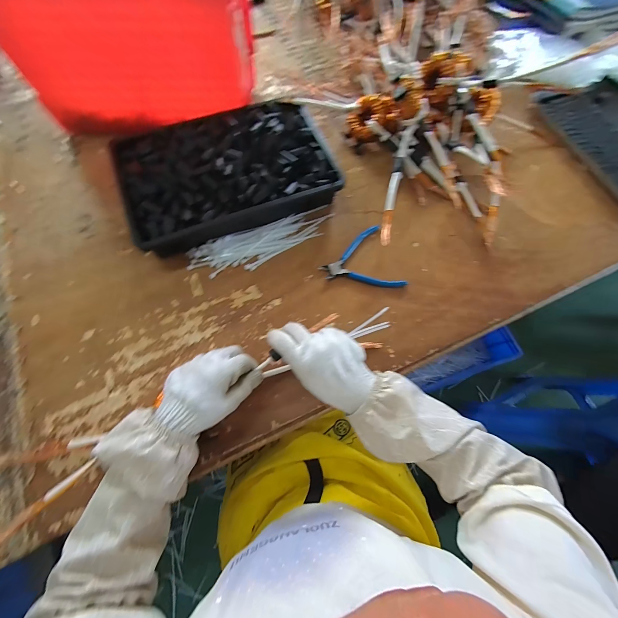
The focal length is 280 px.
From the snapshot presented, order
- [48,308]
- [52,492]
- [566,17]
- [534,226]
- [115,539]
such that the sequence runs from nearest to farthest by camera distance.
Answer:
[115,539]
[52,492]
[48,308]
[534,226]
[566,17]

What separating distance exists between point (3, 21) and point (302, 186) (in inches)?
18.71

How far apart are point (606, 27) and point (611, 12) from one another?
5.3 centimetres

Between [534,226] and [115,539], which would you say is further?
[534,226]

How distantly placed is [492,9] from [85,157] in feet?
3.577

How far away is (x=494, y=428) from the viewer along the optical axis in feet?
2.921

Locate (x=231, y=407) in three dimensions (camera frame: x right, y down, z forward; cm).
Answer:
(-9.8, 12.4, 35.8)

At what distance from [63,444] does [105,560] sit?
187 millimetres

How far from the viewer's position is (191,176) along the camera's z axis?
490mm

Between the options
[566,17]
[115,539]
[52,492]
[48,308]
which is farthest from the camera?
[566,17]

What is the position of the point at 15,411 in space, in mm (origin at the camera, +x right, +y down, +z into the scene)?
(-420, 147, 405)

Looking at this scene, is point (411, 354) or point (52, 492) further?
point (411, 354)

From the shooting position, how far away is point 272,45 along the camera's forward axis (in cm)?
72.7

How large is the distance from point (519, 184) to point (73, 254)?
0.891 metres

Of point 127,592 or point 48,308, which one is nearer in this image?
point 127,592

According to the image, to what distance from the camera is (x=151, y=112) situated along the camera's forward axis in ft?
1.828

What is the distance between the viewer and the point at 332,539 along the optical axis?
268 millimetres

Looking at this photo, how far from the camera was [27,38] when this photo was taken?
1.380 ft

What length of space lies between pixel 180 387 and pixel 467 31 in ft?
3.596

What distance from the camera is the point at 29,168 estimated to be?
54.9cm

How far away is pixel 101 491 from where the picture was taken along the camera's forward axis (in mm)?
317

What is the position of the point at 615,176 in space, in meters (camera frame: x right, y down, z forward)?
(0.674, -0.291, 0.622)

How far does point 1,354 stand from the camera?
43.2 cm
